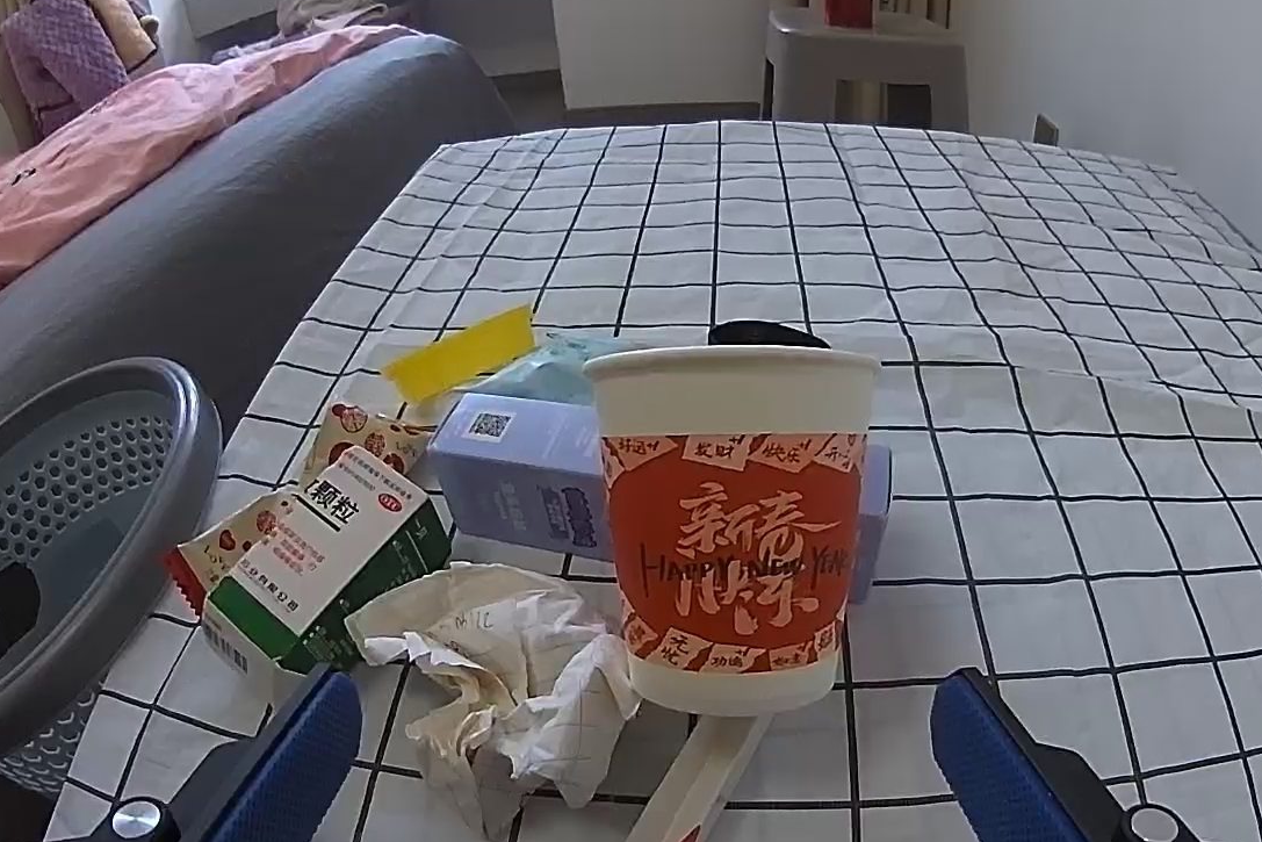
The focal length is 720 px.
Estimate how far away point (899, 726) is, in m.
0.192
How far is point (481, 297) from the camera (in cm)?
38.2
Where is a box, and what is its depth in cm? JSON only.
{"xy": [359, 530], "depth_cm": 22.0}
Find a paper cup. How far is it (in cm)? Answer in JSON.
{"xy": [734, 452], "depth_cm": 14.5}
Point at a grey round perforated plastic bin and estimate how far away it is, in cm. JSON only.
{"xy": [88, 477], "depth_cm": 37.5}
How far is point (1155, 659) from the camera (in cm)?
19.3
